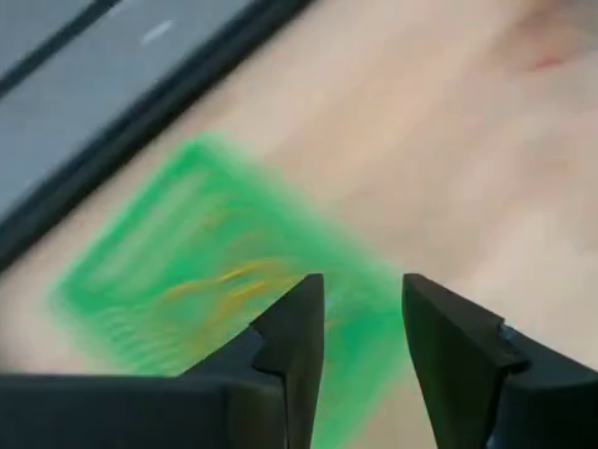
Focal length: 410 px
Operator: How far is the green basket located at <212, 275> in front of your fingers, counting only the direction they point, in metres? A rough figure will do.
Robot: 0.12 metres
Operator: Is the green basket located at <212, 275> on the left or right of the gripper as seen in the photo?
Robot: left
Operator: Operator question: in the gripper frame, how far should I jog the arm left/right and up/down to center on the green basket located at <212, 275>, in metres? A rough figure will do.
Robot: 0.08 metres left and 0.05 metres down
